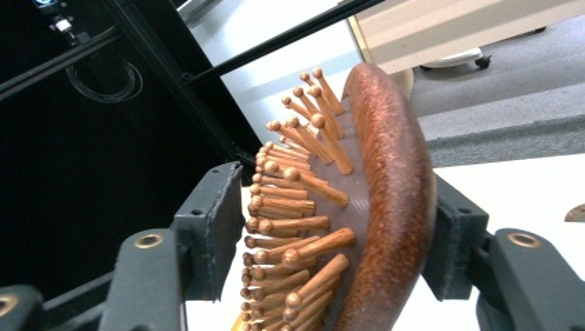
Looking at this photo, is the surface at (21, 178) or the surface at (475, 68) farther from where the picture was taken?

surface at (475, 68)

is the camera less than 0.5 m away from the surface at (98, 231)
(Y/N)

N

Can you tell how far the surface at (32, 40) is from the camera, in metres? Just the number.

1.07

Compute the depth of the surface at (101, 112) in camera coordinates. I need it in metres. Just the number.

1.21

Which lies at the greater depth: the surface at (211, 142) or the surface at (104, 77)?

surface at (211, 142)

